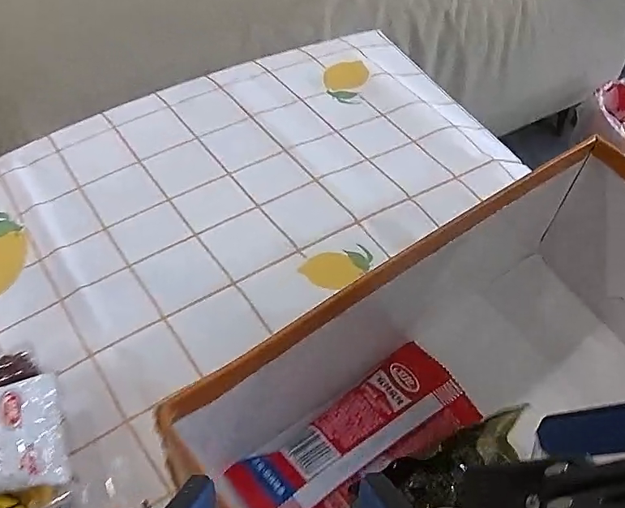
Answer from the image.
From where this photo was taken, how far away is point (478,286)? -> 36.0 centimeters
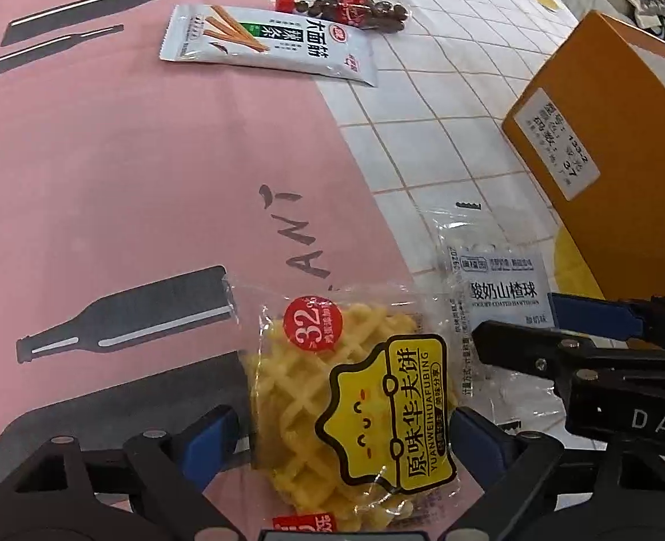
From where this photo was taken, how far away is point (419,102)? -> 25.4 centimeters
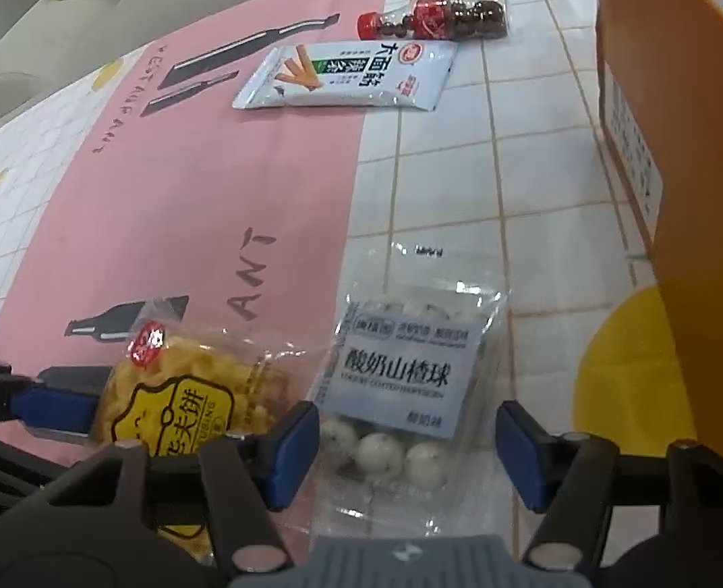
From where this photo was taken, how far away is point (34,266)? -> 32.0 centimeters
